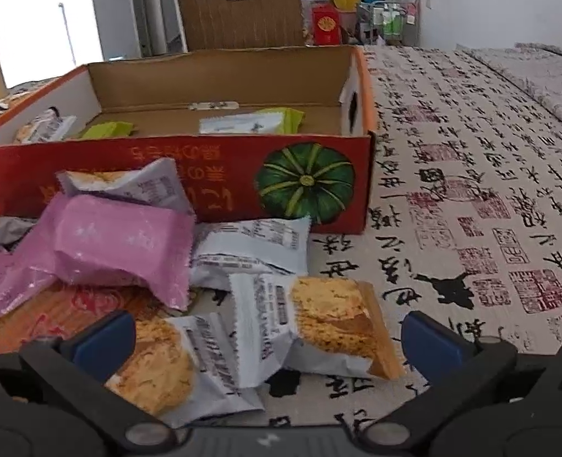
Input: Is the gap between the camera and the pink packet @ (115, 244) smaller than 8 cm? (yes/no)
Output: No.
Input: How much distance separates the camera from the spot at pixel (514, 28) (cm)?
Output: Close to 97.1 cm.
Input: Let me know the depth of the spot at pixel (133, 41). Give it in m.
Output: That's 3.046 m.
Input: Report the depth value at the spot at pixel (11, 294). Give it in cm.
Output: Maybe 20.2 cm.
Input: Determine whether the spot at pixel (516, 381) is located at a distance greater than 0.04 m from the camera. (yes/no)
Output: Yes.
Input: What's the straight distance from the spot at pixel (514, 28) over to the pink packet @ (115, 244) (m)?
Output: Looks like 1.252 m.
